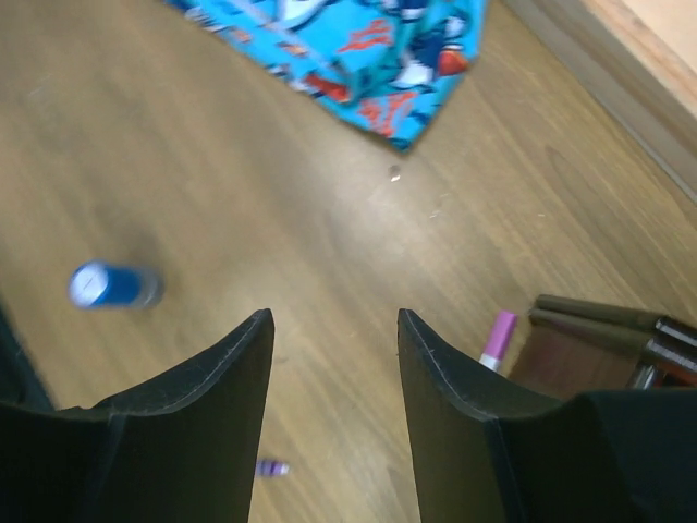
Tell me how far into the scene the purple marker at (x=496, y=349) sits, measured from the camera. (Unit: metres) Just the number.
0.272
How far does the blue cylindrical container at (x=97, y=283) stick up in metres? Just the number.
0.061
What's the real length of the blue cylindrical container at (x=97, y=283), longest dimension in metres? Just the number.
0.061
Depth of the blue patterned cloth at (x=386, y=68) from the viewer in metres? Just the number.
0.288
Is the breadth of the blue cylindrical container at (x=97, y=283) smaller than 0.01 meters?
no
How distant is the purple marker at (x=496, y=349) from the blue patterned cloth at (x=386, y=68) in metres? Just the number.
0.200
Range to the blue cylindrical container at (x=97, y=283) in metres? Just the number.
0.254
